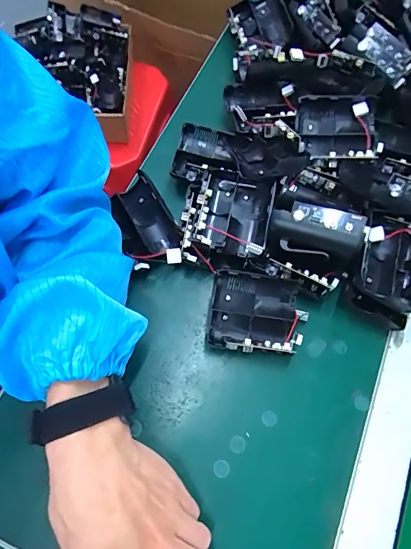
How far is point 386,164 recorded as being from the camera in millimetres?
413

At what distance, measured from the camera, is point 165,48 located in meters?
0.873

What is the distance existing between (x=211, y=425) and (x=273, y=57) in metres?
0.422

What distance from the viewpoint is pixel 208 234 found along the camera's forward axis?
35.2 centimetres

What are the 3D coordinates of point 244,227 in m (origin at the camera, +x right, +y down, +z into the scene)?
(0.038, -0.045, 0.383)

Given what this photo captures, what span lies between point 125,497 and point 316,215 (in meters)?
0.254

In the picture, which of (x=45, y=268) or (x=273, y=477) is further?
(x=273, y=477)

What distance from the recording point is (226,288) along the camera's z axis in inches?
14.33

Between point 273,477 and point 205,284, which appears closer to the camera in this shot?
point 273,477

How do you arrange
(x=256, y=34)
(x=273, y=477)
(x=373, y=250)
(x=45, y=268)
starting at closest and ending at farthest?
1. (x=45, y=268)
2. (x=273, y=477)
3. (x=373, y=250)
4. (x=256, y=34)

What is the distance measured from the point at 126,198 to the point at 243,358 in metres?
0.195

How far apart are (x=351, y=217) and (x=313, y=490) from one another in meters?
0.228

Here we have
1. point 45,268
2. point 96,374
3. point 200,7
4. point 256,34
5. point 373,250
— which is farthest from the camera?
point 200,7

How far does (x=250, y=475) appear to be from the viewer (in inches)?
12.98

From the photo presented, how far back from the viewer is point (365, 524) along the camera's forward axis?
1.045 feet

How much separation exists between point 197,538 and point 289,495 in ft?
0.288

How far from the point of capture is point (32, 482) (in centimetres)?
33.2

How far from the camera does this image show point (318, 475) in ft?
1.092

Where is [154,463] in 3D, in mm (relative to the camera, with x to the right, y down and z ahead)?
(-36, 133, 280)

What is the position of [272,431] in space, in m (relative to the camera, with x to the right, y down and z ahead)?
(0.057, 0.135, 0.343)

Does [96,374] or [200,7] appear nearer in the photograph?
[96,374]

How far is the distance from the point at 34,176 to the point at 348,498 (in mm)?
349

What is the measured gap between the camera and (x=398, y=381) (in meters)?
0.366
